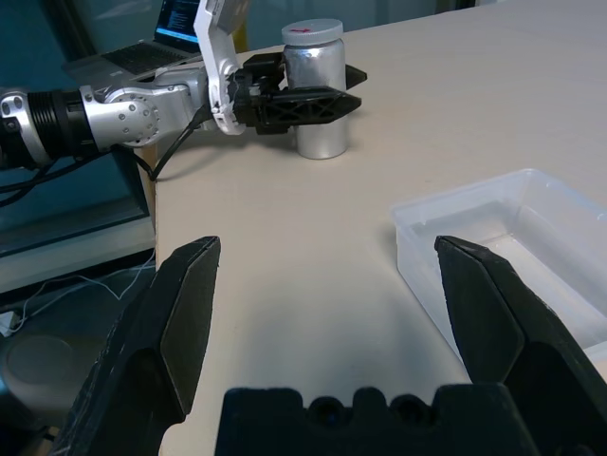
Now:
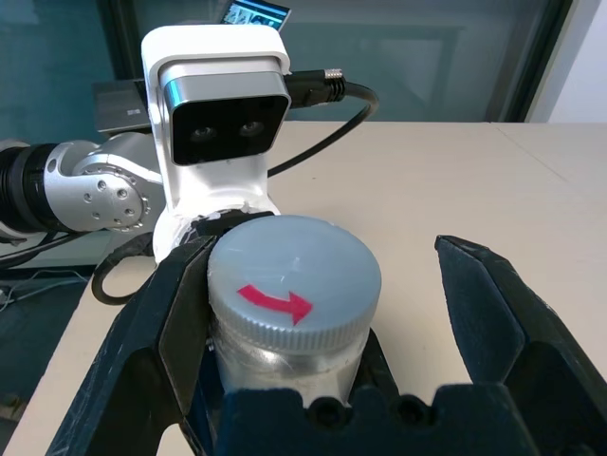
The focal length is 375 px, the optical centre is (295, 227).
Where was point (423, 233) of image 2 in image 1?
[428, 90]
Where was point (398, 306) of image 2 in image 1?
[432, 133]
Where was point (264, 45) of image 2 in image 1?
out of view
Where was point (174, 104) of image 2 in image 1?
out of view
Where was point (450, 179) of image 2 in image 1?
[434, 54]
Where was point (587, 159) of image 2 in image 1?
[543, 17]
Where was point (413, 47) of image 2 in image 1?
out of view
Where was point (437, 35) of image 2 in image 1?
out of view
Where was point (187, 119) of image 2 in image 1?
out of view
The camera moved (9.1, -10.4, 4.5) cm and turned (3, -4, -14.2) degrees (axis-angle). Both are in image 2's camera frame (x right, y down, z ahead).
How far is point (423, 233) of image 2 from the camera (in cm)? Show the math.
Same point in image 1: (428, 90)
Lens distortion: small
With the camera's turn undone = (428, 90) rotated by (-3, 4, 14.2) degrees = (484, 148)
Parallax in y = 148 - 233 = -85 px
Pixels from centre = 148 - 227 = -79 px
Depth = (focal length * move down - pixels from centre * move ahead) / parallax = (375 * (-10.4) - (-79) * 4.5) / (-85) = (-3900 - (-355.5)) / (-85) = -3544.5 / (-85) = 41.7 cm
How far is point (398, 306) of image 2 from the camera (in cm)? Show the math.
Same point in image 1: (432, 133)
Lens distortion: small
With the camera's turn undone = (432, 133) rotated by (-3, 4, 14.2) degrees = (478, 191)
Parallax in y = 191 - 306 = -115 px
Pixels from centre = 191 - 227 = -36 px
Depth = (focal length * move down - pixels from centre * move ahead) / parallax = (375 * (-10.4) - (-36) * 4.5) / (-115) = (-3900 - (-162)) / (-115) = -3738 / (-115) = 32.5 cm
